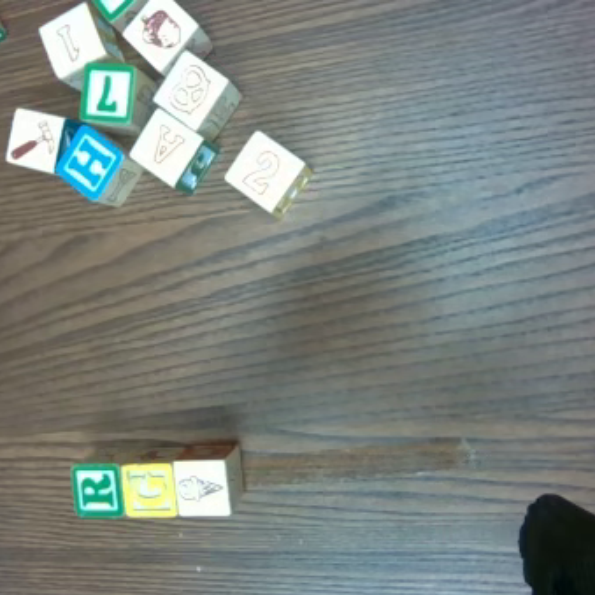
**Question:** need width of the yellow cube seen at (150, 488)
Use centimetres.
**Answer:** ~2.8cm

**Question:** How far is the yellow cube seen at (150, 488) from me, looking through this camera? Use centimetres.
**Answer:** ~30.8cm

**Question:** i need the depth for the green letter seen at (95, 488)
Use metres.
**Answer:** ~0.314m

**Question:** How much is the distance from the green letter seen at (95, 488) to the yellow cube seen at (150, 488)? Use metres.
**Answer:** ~0.032m

